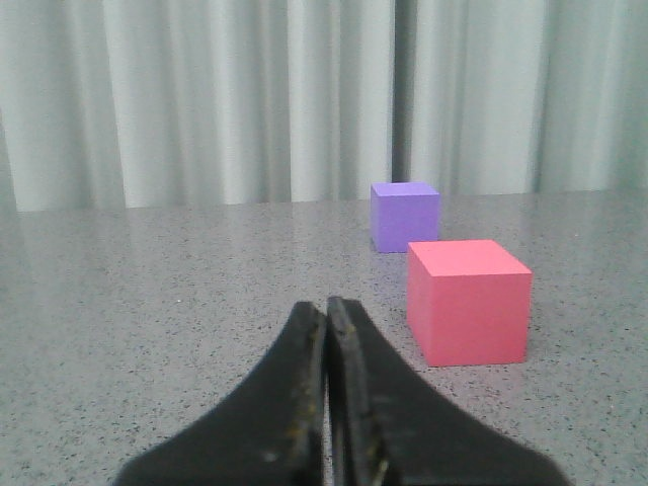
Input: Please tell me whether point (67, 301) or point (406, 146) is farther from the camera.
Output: Point (406, 146)
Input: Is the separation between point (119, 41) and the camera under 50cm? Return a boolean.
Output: False
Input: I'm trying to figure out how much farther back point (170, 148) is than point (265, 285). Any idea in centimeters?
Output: ~28.0cm
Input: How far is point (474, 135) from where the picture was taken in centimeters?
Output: ~74.3cm
